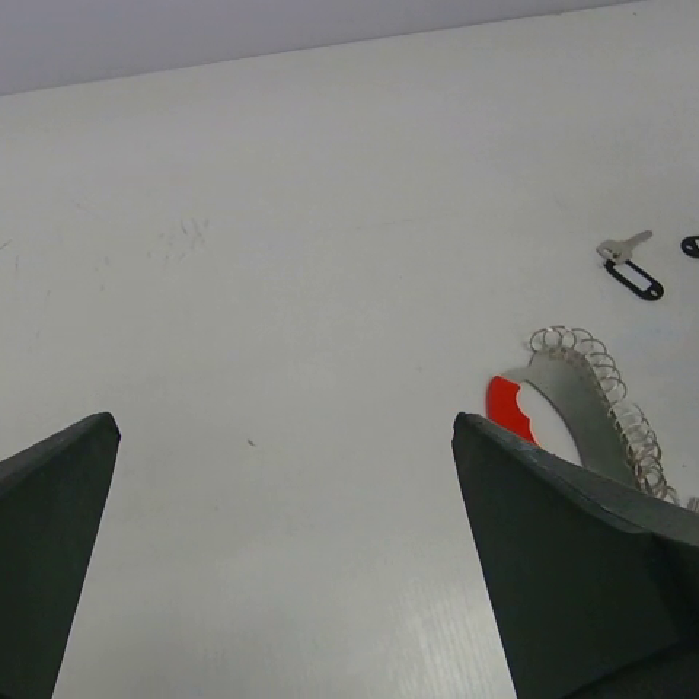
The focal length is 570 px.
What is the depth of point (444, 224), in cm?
48.3
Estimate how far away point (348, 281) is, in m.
0.46
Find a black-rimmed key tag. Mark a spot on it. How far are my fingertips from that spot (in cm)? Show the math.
Where the fingertips would meet: at (281, 424), depth ≈ 14.9 cm
Black-rimmed key tag: at (642, 284), depth ≈ 44.7 cm
Ahead = object depth − fingertip depth = 44.7 − 14.9 = 29.8 cm
Right of the fingertips ≈ 28.2 cm
Down from the fingertips ≈ -7.5 cm
Total distance = √(ahead² + right² + down²) = √(29.8² + 28.2² + (-7.5)²) = 41.7 cm
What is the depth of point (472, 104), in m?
0.55
